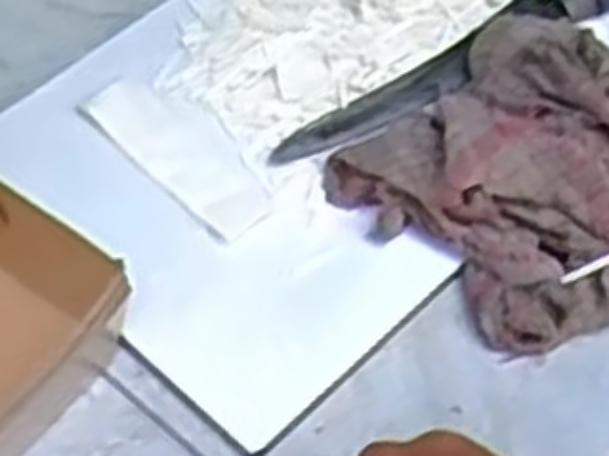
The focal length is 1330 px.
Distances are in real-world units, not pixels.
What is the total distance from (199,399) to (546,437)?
4.96 inches

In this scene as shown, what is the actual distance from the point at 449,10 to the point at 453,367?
16.8 centimetres

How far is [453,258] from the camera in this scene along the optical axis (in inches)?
19.88

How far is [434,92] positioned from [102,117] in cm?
13.6

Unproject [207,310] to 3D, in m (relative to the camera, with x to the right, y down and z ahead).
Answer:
(-0.036, 0.030, 0.497)

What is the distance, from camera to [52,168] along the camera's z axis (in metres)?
0.530

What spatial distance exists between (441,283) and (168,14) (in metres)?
0.178

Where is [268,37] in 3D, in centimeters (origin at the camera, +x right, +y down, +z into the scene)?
(-1.5, -8.2, 56.8)

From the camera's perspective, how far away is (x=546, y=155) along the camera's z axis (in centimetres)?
50.0

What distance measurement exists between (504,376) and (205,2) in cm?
21.4

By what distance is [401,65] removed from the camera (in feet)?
1.835

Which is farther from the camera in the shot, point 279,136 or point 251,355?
point 279,136

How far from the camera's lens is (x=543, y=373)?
1.624ft

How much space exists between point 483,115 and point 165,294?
138 mm

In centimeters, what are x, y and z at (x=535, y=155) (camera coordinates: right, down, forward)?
(8.8, -2.8, 49.9)

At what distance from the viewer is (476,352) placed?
0.502 meters

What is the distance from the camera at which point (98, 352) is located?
1.619ft

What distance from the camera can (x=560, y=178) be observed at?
0.499 m

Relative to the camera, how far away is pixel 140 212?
0.521m
